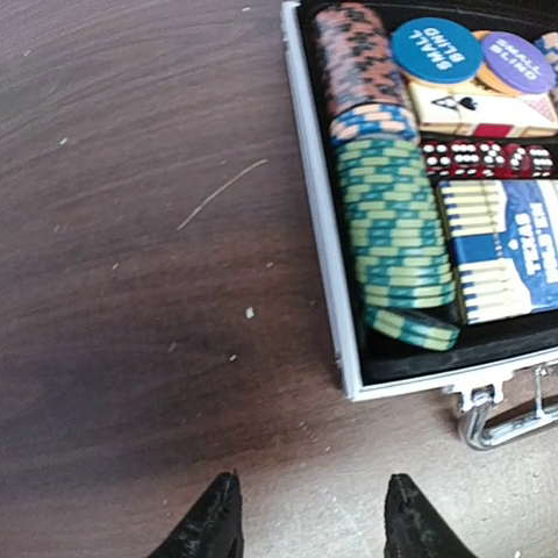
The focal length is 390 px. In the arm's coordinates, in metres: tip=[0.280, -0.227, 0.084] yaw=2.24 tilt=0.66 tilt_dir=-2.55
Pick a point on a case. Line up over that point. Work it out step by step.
Case: at (545, 343)
Spot straight below the gripper: (302, 448)
Offset right in the picture: about 0.100 m
Offset up in the picture: about 0.042 m
Picture right, in the arm's axes = (cos(yaw), sin(yaw)) = (cos(2.24), sin(2.24)) = (-0.620, 0.784)
Picture up, in the arm's axes = (-sin(yaw), cos(yaw)) = (-0.784, -0.620)
Move = offset right * picture right + offset up * picture up = 0.100 * (-0.620, 0.784) + 0.042 * (-0.784, -0.620) = (-0.095, 0.052) m
New position = tip + move = (0.280, -0.227) + (-0.095, 0.052) = (0.185, -0.175) m
Length of the move = sqrt((-0.095)^2 + 0.052^2) = 0.108 m
Lined up to begin with (within 0.02 m)? 0.108 >= 0.02, so no
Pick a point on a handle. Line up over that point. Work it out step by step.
Handle: at (480, 436)
Spot straight below the gripper: (302, 448)
Offset right in the picture: about 0.079 m
Offset up in the picture: about 0.004 m
Picture right, in the arm's axes = (cos(yaw), sin(yaw)) = (cos(2.24), sin(2.24)) = (-0.620, 0.784)
Picture up, in the arm's axes = (-sin(yaw), cos(yaw)) = (-0.784, -0.620)
Move = offset right * picture right + offset up * picture up = 0.079 * (-0.620, 0.784) + 0.004 * (-0.784, -0.620) = (-0.052, 0.059) m
New position = tip + move = (0.280, -0.227) + (-0.052, 0.059) = (0.228, -0.168) m
Length of the move = sqrt((-0.052)^2 + 0.059^2) = 0.079 m
Lined up to begin with (within 0.02 m)? 0.079 >= 0.02, so no
